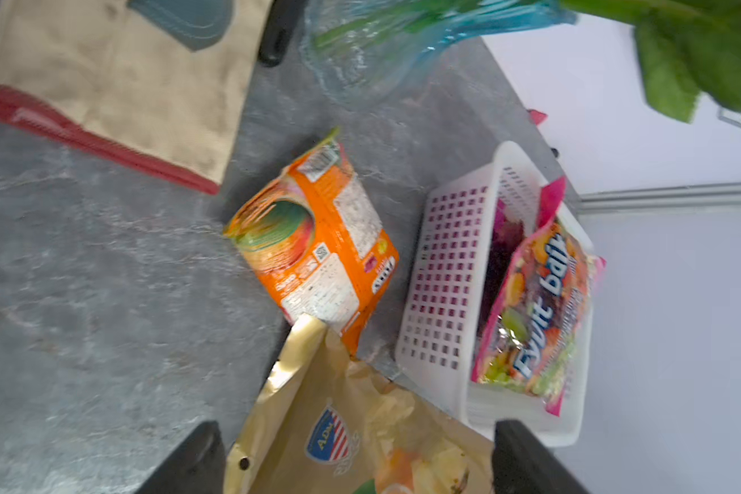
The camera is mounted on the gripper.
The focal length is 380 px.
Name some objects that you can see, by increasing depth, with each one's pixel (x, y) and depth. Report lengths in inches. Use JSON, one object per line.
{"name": "orange snack packet", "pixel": [313, 237], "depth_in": 11.9}
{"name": "white plastic basket", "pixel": [435, 347], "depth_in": 14.1}

